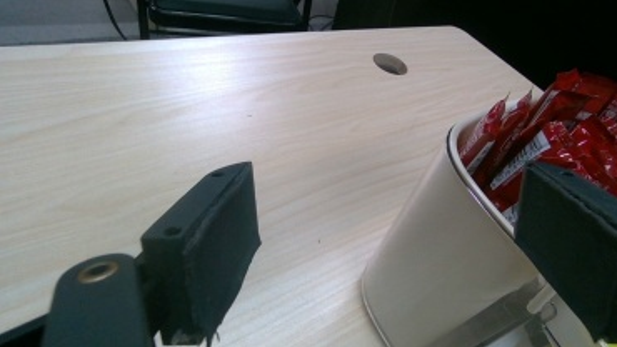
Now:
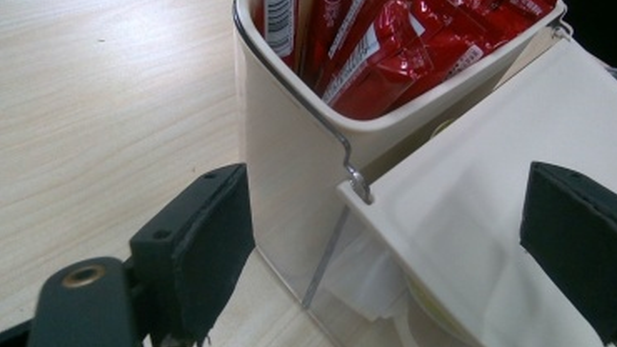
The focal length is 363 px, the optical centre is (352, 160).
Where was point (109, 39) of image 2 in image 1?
[255, 115]
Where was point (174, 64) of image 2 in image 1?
[303, 143]
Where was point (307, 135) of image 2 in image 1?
[502, 260]
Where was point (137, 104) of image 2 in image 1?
[276, 175]
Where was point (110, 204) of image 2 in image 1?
[257, 261]
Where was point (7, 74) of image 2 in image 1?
[185, 136]
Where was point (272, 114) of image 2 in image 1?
[466, 235]
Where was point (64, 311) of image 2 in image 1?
on the gripper
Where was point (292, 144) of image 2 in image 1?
[479, 260]
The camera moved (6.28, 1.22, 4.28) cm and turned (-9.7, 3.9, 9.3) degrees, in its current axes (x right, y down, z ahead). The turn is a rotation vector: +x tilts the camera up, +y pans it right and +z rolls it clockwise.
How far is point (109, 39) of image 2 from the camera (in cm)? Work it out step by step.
In image 1: (255, 115)
Lens distortion: small
Corrected for the turn = (255, 115) rotated by (9.7, -3.9, -9.3) degrees = (213, 69)
Parallax in x = 213 − 109 = 104 px
Pixels from centre = 213 − 352 = -139 px
Depth = (focal length × move right − pixels from centre × move ahead) / parallax = (363 × 6.28 − (-139) × 4.28) / 104 = (2279.64 − (-594.92)) / 104 = 2874.56 / 104 = 27.6 cm
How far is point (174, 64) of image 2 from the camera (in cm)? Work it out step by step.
In image 1: (303, 143)
Lens distortion: small
Corrected for the turn = (303, 143) rotated by (9.7, -3.9, -9.3) degrees = (269, 91)
Parallax in x = 269 − 174 = 95 px
Pixels from centre = 269 − 352 = -83 px
Depth = (focal length × move right − pixels from centre × move ahead) / parallax = (363 × 6.28 − (-83) × 4.28) / 95 = (2279.64 − (-355.24)) / 95 = 2634.88 / 95 = 27.7 cm
